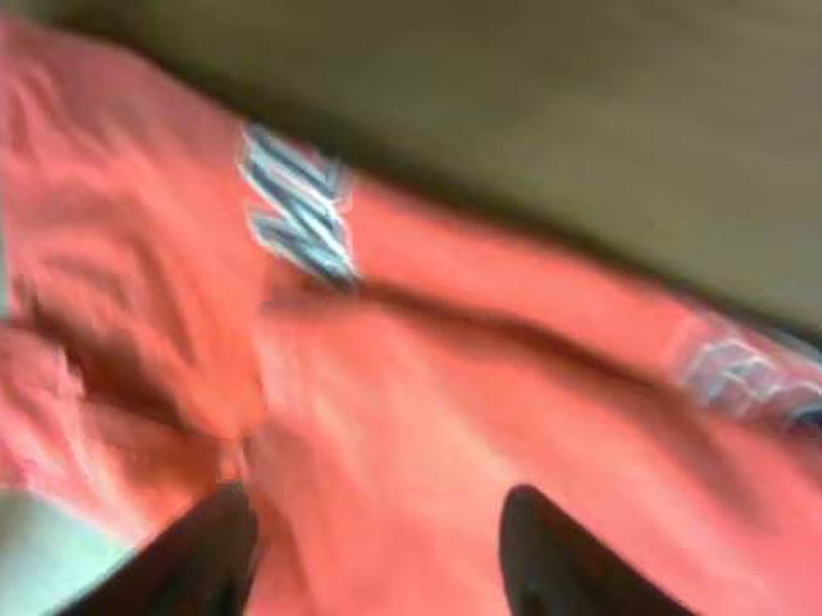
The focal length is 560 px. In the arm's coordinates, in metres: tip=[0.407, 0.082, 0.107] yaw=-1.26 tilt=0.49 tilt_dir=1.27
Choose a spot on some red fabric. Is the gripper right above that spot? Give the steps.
Red fabric: pixel (504, 368)
Going straight down, the gripper lands at: (492, 376)
Error right in the image ≈ 0.004 m
Error up in the image ≈ 0.002 m
Image right, in the arm's axes = (cos(yaw), sin(yaw)) = (cos(-1.26), sin(-1.26)) = (0.306, -0.952)
Image up, in the arm's axes = (-sin(yaw), cos(yaw)) = (0.952, 0.306)
Move = error right × image right + error up × image up = 0.004 × (0.306, -0.952) + 0.002 × (0.952, 0.306) = (0.003, -0.003) m
New position = tip + move = (0.407, 0.082) + (0.003, -0.003) = (0.410, 0.079) m
Distance to move = √(0.003² + (-0.003)²) = 0.004 m
Lined up (within 0.02 m)? 0.004 < 0.02, so yes
